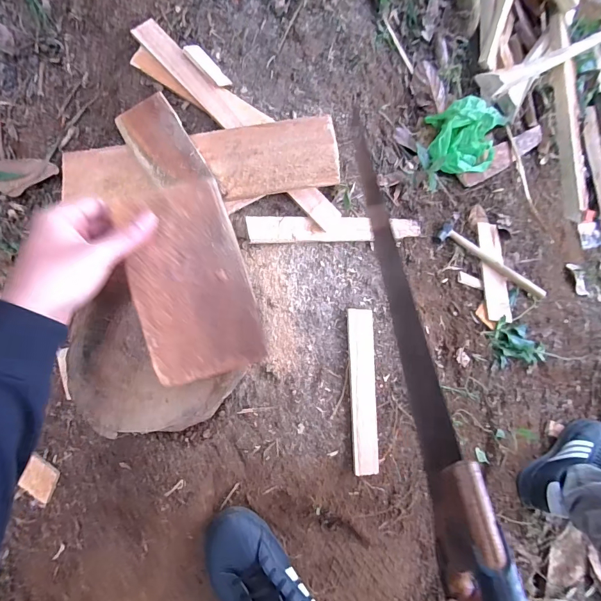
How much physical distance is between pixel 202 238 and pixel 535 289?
2.182ft

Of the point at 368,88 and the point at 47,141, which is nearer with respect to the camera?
the point at 47,141

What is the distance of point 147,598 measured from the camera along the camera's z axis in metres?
0.503

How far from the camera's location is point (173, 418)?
1.234ft

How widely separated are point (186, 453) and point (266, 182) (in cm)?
39.0

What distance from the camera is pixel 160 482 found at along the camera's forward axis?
504mm

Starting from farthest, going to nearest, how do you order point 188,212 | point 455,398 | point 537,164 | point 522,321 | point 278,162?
point 537,164, point 522,321, point 455,398, point 278,162, point 188,212

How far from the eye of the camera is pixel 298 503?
540 millimetres

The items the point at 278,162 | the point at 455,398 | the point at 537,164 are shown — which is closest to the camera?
the point at 278,162

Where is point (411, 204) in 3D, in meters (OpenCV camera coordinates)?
(0.212, -0.184, 0.708)

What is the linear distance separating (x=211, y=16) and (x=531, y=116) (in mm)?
757

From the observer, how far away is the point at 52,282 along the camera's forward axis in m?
0.285

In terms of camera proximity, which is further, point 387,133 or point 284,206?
point 387,133

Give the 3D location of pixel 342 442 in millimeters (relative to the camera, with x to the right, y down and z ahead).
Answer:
(63, 213, 559)

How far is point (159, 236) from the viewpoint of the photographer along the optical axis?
1.152 feet

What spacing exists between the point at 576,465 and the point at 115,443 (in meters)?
0.774

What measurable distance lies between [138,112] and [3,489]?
18.98 inches

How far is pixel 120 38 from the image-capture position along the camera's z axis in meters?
0.544

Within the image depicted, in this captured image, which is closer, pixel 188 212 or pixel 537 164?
pixel 188 212

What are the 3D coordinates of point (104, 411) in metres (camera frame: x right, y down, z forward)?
(-0.197, 0.111, 0.374)

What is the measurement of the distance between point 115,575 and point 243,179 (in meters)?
0.567

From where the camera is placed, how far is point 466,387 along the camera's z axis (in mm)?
675

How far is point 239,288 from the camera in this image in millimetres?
379
